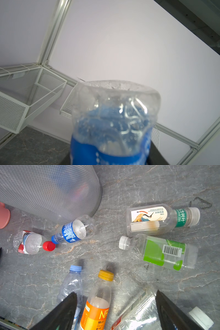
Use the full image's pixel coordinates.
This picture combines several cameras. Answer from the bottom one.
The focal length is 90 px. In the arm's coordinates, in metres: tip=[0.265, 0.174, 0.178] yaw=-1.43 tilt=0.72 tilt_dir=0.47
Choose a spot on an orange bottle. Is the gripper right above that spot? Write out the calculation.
Orange bottle: at (97, 307)
Going straight down, the gripper lands at: (132, 277)
Gap right in the image ≈ -0.075 m
Gap up in the image ≈ -0.057 m
Image right, in the arm's axes = (cos(yaw), sin(yaw)) = (cos(-1.43), sin(-1.43)) = (0.140, -0.990)
Image up, in the arm's axes = (-sin(yaw), cos(yaw)) = (0.990, 0.140)
Move = gap right × image right + gap up × image up = -0.075 × (0.140, -0.990) + (-0.057) × (0.990, 0.140) = (-0.067, 0.066) m
Goal = tip + move = (0.265, 0.174) + (-0.067, 0.066) = (0.198, 0.240) m
Length of the move = √((-0.067)² + 0.066²) = 0.094 m
Lined up (within 0.02 m)? 0.094 ≥ 0.02, so no
